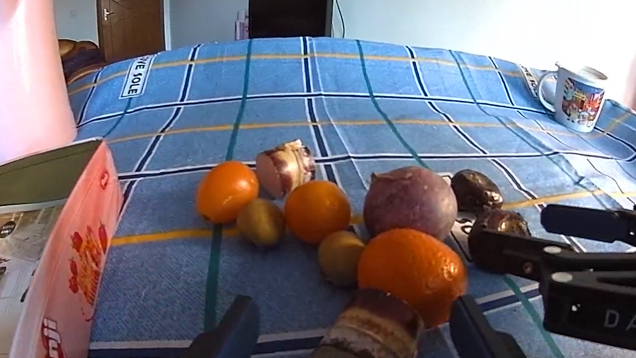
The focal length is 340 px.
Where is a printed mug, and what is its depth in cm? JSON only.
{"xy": [576, 99], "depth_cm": 41.1}
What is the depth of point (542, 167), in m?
0.292
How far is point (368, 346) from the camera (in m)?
0.102
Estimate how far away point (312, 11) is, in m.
1.486
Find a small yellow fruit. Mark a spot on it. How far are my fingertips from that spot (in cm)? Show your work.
Where the fingertips would meet: at (353, 302), depth ≈ 13.1 cm
Small yellow fruit: at (340, 251), depth ≈ 15.4 cm
Ahead = object depth - fingertip depth = 15.4 - 13.1 = 2.3 cm
Right of the fingertips ≈ -0.6 cm
Down from the fingertips ≈ -1.8 cm
Distance = √(ahead² + right² + down²) = √(2.3² + (-0.6)² + (-1.8)²) = 3.0 cm
